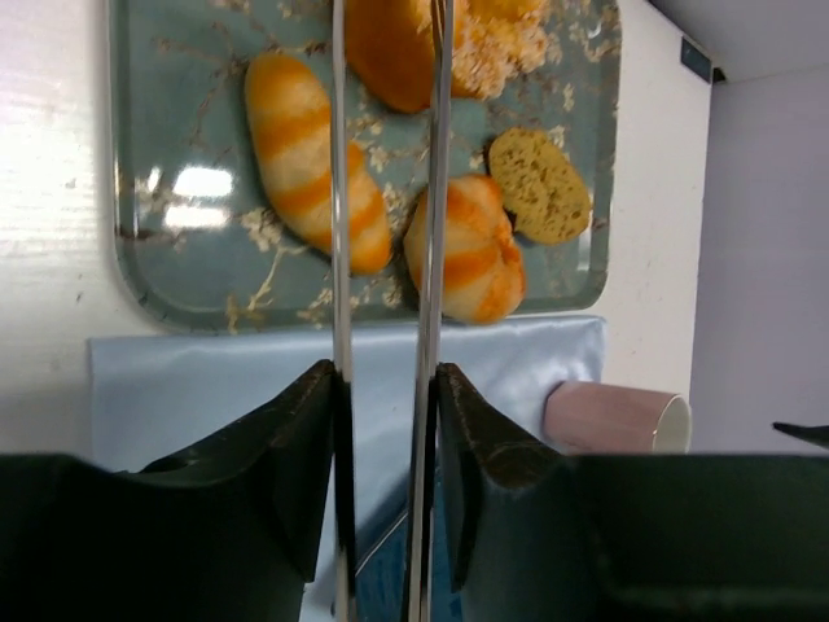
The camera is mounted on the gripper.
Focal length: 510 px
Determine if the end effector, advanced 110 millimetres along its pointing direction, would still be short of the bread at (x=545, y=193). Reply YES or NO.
YES.
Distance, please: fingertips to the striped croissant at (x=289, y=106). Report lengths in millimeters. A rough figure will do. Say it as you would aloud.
One hundred seventy-one millimetres.
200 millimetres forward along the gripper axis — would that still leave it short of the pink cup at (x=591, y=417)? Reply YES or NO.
NO.
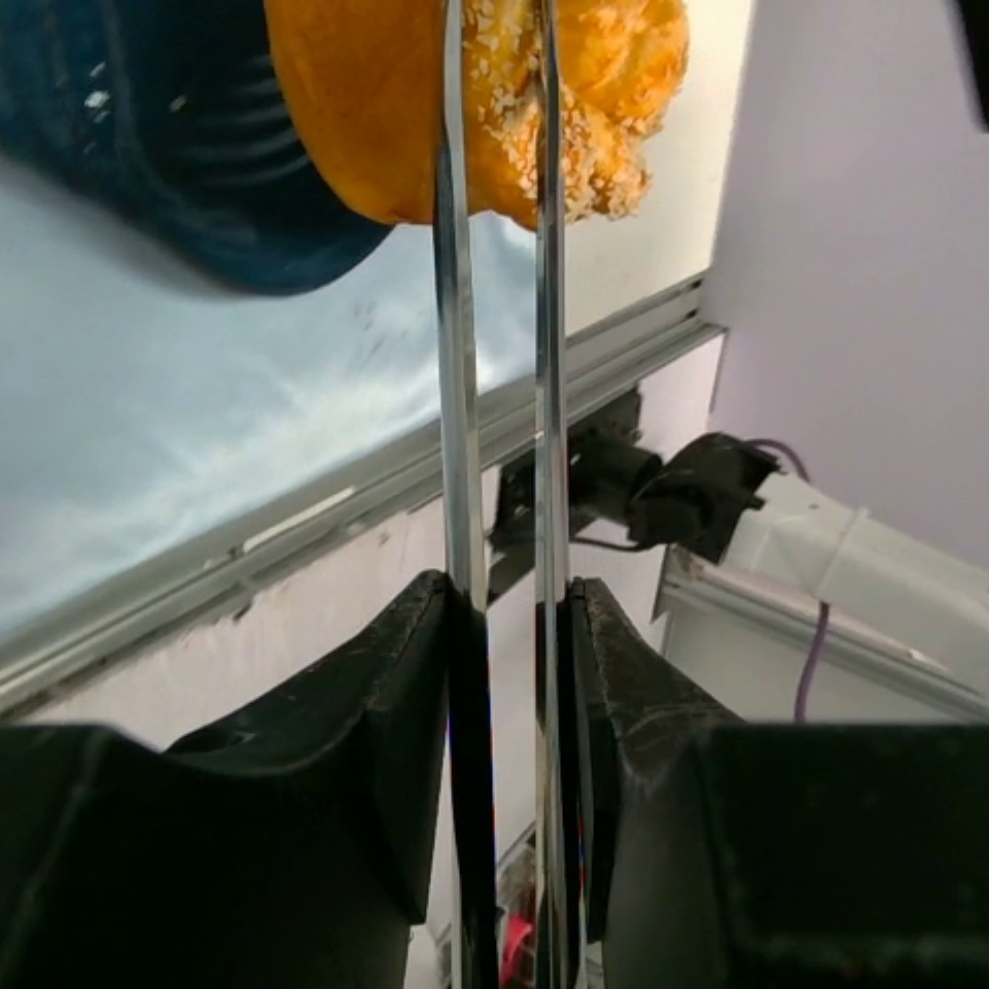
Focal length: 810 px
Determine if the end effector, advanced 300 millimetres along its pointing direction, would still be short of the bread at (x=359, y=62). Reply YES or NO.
NO.
